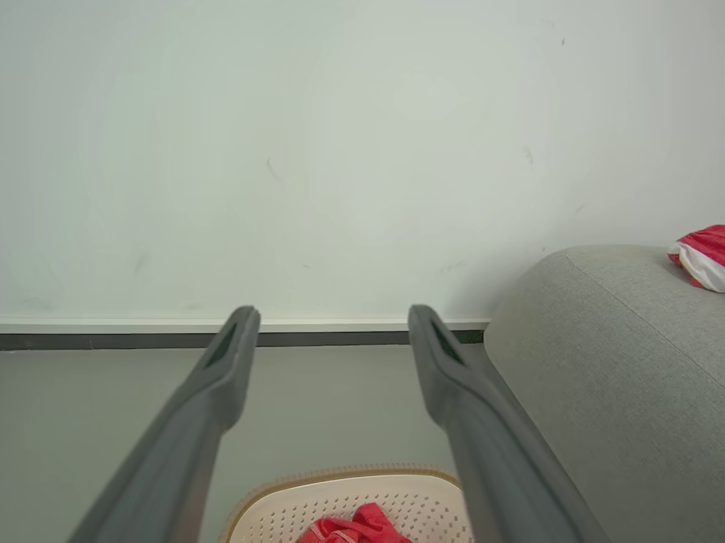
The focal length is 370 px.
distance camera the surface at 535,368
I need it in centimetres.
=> 59.4 centimetres
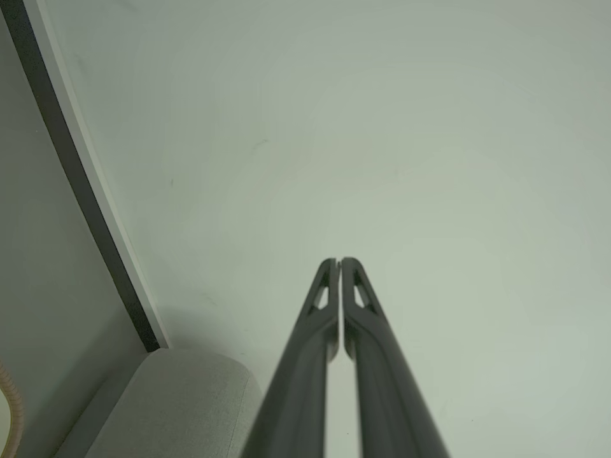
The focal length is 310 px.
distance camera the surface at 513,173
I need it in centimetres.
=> 54.0 centimetres
